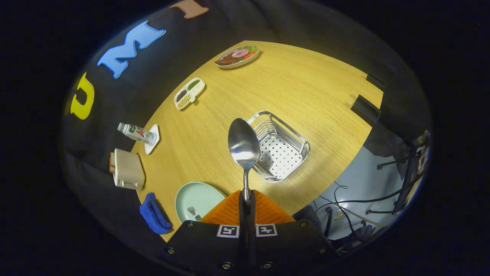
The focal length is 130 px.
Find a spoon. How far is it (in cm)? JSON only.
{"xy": [244, 144], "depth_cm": 14.0}
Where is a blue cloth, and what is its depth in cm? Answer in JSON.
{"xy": [162, 221], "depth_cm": 27.1}
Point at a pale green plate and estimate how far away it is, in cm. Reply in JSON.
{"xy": [198, 194], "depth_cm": 27.9}
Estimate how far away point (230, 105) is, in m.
0.365
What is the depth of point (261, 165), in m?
0.252
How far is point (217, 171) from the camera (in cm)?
29.7
